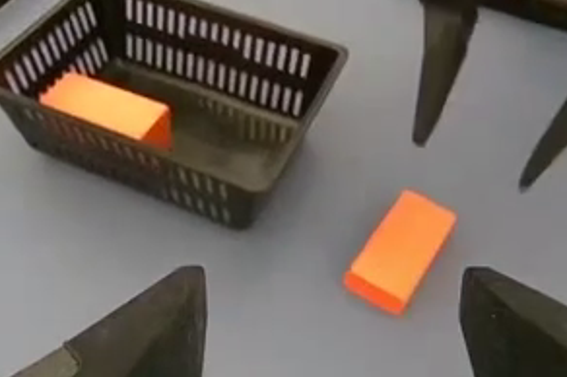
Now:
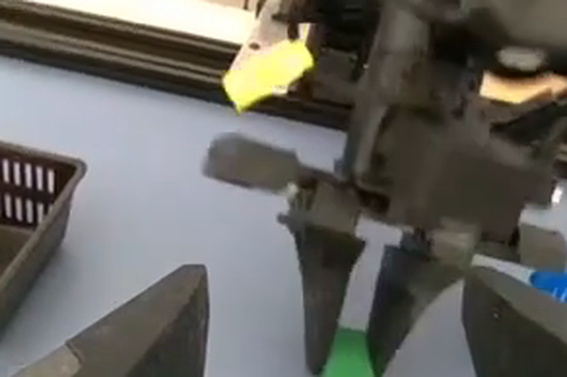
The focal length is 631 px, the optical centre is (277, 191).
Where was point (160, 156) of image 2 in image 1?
[396, 49]
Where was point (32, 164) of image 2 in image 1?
[288, 45]
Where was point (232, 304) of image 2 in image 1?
[482, 215]
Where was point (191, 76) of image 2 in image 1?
out of view
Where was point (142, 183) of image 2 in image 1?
[380, 77]
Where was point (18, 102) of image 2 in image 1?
out of view
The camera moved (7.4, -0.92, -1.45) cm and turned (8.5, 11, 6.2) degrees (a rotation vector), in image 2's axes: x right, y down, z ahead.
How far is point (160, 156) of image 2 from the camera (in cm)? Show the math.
In image 1: (396, 49)
Lens distortion: small
Without the rotation = (396, 49) rotated by (-8.5, -11, -6.2) degrees = (262, 141)
Shift in x = 262 - 160 = 102 px
Pixels from centre = 262 - 277 = -15 px
Depth = (focal length * move right - pixels from centre * move ahead) / shift = (631 * 7.4 - (-15) * (-1.45)) / 102 = (4669.4 - 21.75) / 102 = 4647.65 / 102 = 45.6 cm
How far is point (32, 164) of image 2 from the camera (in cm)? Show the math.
In image 1: (288, 45)
Lens distortion: small
Without the rotation = (288, 45) rotated by (-8.5, -11, -6.2) degrees = (156, 146)
Shift in x = 156 - 32 = 124 px
Pixels from centre = 156 - 277 = -121 px
Depth = (focal length * move right - pixels from centre * move ahead) / shift = (631 * 7.4 - (-121) * (-1.45)) / 124 = (4669.4 - 175.45) / 124 = 4493.95 / 124 = 36.2 cm
